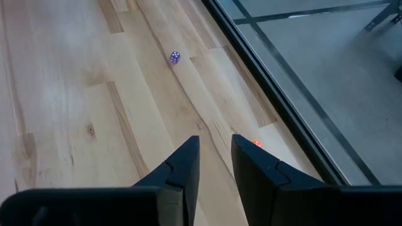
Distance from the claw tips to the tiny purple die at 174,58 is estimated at 25.8 cm.
